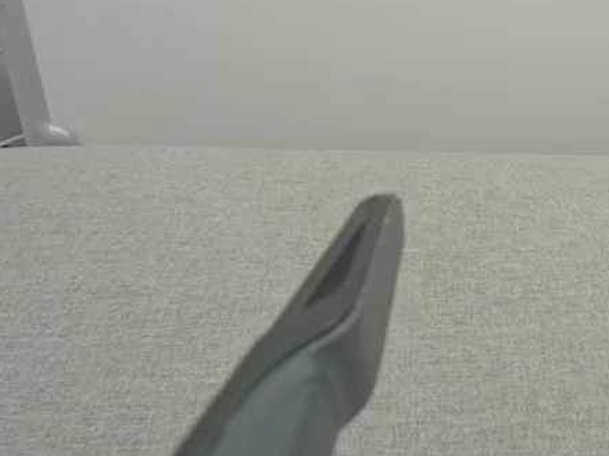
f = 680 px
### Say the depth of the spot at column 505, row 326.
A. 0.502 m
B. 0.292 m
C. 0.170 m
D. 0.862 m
B

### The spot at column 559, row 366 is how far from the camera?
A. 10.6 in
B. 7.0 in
A

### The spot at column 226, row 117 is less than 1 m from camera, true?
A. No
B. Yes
B

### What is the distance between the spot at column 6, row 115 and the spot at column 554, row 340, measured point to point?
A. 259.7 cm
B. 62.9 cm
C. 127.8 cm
C

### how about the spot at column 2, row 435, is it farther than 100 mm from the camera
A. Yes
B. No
A

